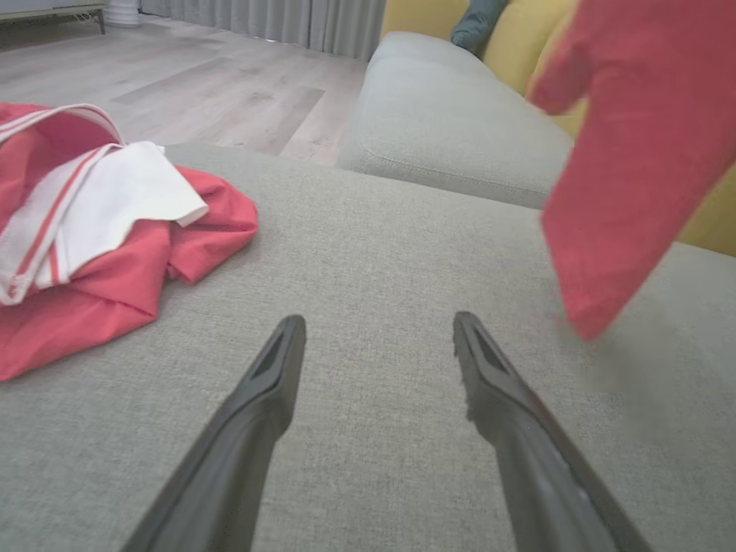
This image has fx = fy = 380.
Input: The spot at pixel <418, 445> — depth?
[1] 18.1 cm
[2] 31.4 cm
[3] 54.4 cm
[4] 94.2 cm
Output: [1] 18.1 cm
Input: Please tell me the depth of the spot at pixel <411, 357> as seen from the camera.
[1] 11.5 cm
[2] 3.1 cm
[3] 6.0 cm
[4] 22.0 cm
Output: [4] 22.0 cm
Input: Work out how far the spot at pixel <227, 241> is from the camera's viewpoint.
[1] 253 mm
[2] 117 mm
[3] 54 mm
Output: [1] 253 mm
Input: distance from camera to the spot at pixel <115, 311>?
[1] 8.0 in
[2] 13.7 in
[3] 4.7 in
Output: [1] 8.0 in
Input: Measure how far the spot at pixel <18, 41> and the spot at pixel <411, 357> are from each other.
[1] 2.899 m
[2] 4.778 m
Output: [1] 2.899 m
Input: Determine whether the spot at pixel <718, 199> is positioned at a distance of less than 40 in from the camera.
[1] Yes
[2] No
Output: [1] Yes
